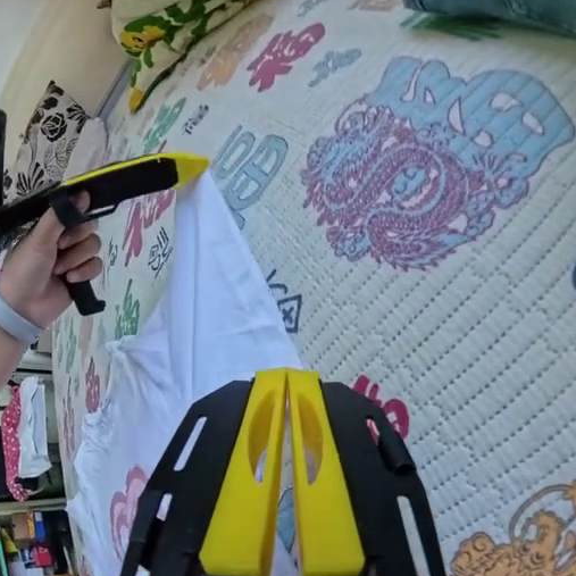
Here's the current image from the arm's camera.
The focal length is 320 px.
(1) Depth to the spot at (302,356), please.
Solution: 8.4 in
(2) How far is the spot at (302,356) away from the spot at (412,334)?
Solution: 3.1 in
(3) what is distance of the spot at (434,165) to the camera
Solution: 7.4 in
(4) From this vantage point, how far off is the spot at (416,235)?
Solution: 7.2 in
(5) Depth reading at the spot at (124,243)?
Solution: 21.8 in
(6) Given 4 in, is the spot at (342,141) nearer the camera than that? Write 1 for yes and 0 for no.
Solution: 0
